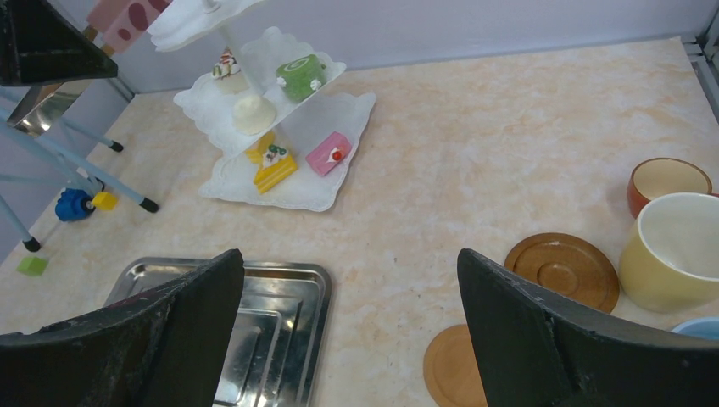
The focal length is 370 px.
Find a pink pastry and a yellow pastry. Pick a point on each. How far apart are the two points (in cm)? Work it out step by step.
Pink pastry: pixel (333, 148), depth ≈ 55.0 cm
Yellow pastry: pixel (278, 165), depth ≈ 56.8 cm
Gap across the image ≈ 9.0 cm
Depth gap = 56.8 - 55.0 = 1.8 cm
Straight-line distance = sqrt(gap across the image^2 + depth gap^2) = sqrt(9.0^2 + 1.8^2) = 9.2 cm
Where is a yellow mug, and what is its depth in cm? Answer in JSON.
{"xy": [665, 267], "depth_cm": 29.2}
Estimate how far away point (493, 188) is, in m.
0.481
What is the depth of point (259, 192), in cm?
57.9
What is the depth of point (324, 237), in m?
0.507
